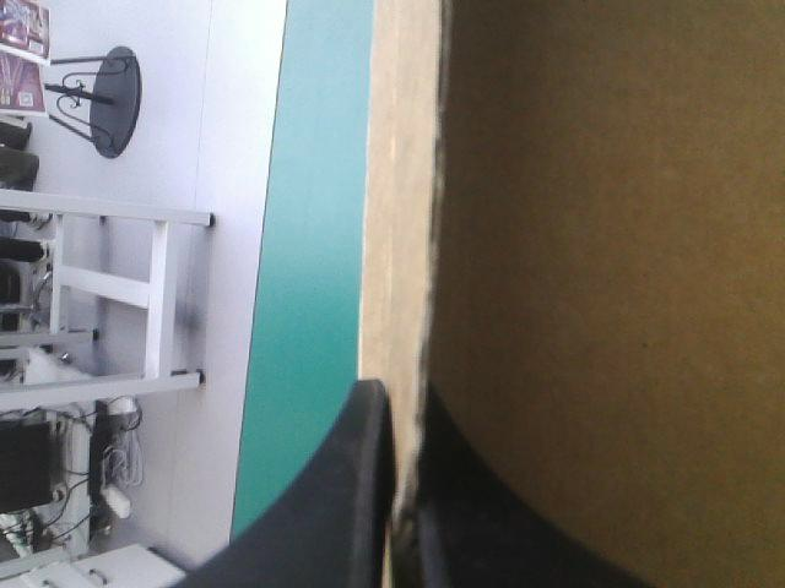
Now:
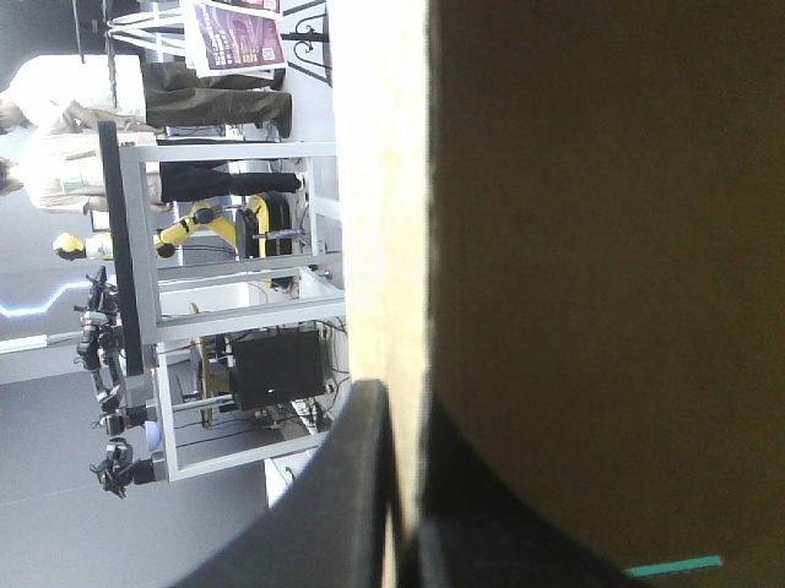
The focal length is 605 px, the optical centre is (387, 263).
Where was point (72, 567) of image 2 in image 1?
out of view
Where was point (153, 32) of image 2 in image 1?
out of view
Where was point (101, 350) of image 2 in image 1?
out of view
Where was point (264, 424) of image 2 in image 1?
out of view
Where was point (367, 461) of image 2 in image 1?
on the gripper
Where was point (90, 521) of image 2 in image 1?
out of view
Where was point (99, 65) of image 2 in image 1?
out of view
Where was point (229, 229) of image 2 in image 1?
out of view
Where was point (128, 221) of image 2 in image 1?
out of view
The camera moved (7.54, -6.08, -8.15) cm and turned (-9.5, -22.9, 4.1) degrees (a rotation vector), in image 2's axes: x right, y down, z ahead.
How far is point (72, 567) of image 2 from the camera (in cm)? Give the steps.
Same point in image 1: out of view, so can't triangulate
Estimated depth ≈ 258.4 cm
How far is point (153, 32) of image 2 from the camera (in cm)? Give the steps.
Same point in image 1: out of view, so can't triangulate
Estimated depth ≈ 259.4 cm
